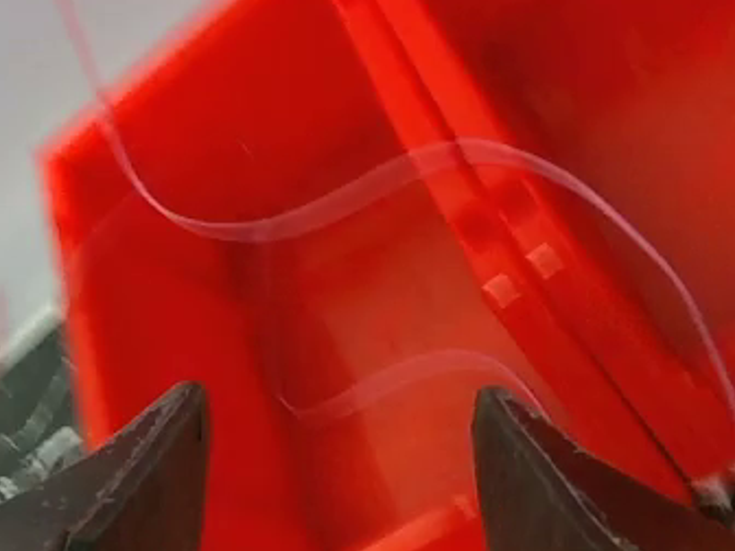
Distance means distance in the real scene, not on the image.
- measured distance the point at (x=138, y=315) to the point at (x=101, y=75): 16.4 cm.
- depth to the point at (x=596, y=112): 26.3 cm.
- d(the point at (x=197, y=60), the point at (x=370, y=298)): 9.3 cm.
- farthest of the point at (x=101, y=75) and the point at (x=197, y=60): The point at (x=101, y=75).
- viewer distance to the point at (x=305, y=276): 30.2 cm.
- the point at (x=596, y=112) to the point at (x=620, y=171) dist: 2.3 cm.
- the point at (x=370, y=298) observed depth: 28.3 cm.
